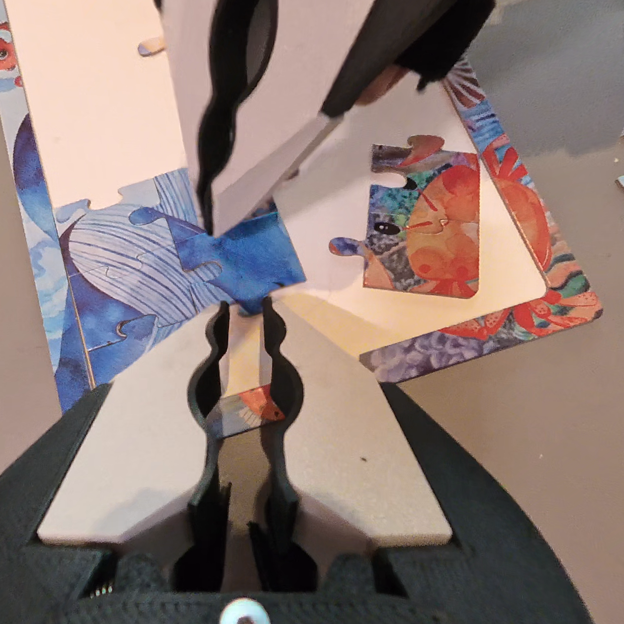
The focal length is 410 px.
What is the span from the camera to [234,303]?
0.542 ft

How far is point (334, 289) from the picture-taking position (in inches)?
6.81

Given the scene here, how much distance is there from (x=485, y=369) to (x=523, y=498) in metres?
0.048

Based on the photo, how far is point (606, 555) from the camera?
0.155 meters

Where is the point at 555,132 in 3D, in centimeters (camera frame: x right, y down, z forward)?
(10.4, -7.7, 21.0)

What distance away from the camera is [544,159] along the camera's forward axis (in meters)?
0.205

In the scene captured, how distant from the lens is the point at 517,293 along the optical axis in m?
0.183

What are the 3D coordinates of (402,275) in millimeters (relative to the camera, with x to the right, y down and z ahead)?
(35, -13, 179)

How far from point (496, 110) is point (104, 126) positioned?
180 mm

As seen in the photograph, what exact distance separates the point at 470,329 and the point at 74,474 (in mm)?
153

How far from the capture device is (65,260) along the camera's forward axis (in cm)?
16.1

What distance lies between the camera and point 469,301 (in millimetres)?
179

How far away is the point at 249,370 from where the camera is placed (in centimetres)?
15.8

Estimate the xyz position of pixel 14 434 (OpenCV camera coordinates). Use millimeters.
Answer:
(-116, 48, 137)

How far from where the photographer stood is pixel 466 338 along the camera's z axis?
0.569 feet
